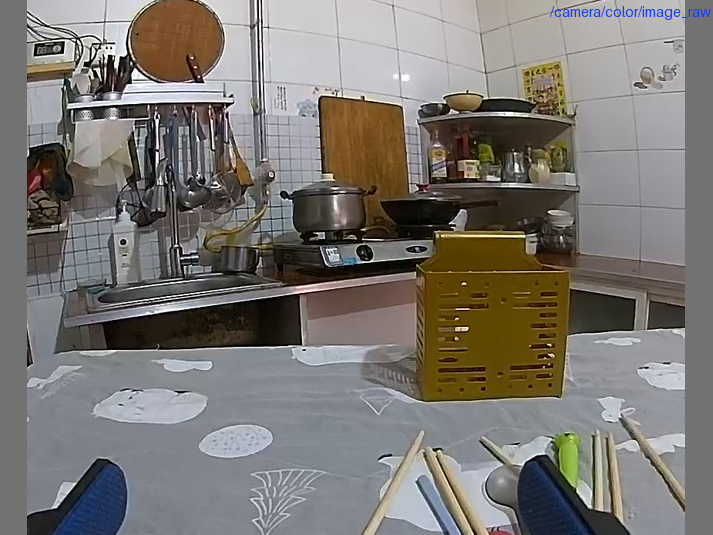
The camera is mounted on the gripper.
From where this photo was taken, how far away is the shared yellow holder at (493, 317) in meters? 0.45
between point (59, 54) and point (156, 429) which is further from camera point (59, 54)
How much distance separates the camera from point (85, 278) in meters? 1.46
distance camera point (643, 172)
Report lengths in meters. 1.81
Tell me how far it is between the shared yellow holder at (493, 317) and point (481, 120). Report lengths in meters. 1.85
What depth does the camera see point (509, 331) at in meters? 0.45
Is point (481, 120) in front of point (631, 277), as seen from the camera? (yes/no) No.
